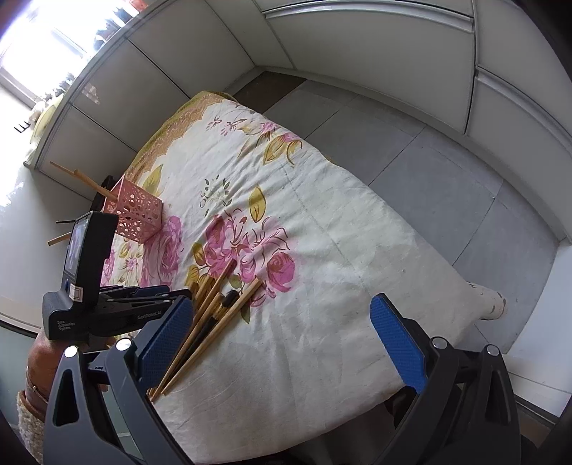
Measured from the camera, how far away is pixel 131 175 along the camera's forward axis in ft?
1.674

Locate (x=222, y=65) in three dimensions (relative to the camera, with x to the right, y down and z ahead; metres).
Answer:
(-0.315, -0.897, 0.866)

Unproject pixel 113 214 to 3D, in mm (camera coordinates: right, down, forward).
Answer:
(-141, -18, 145)

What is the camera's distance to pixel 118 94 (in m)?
0.655

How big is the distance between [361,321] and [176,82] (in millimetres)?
1207

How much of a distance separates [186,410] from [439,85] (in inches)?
29.86

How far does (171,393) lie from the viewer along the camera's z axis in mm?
219

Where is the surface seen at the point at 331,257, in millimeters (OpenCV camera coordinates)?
(44, 18, 196)

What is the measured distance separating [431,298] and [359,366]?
0.263 feet

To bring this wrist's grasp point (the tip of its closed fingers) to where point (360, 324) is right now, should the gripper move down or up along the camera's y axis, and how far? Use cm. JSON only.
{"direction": "down", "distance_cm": 3.6}

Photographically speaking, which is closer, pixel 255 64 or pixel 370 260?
pixel 370 260

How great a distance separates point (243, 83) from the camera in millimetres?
1021

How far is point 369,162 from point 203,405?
647 mm

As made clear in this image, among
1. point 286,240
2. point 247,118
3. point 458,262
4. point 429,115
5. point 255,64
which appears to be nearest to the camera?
point 286,240

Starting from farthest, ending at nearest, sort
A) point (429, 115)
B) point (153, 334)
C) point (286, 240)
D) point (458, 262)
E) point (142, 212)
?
point (429, 115) → point (458, 262) → point (142, 212) → point (286, 240) → point (153, 334)

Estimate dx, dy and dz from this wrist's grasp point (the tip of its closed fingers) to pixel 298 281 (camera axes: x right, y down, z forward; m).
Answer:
(0.014, 0.005, 0.074)

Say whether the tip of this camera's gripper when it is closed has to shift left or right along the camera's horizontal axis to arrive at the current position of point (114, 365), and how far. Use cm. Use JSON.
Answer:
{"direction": "left", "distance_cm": 6.0}

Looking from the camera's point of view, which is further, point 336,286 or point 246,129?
point 246,129

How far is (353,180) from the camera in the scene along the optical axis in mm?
214

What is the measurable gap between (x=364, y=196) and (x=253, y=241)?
0.422ft

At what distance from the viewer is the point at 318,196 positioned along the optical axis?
0.737ft

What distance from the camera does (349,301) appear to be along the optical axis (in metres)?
0.174

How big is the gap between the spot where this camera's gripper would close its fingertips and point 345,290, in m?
0.073

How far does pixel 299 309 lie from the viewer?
0.193 metres

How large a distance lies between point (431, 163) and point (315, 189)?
46.8 cm

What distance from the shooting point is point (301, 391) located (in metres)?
0.161

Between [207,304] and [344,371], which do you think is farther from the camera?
[207,304]
